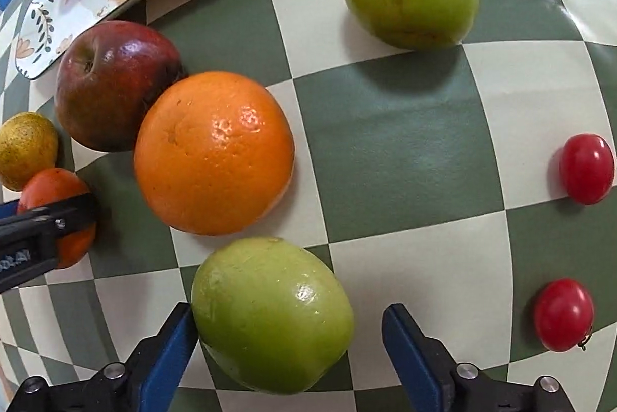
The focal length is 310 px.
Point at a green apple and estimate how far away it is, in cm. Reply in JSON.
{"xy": [273, 315], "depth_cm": 9.1}
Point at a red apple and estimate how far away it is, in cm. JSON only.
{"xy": [116, 67], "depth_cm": 10.0}
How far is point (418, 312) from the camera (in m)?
0.125
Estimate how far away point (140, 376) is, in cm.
6.8
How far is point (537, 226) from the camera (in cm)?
10.5
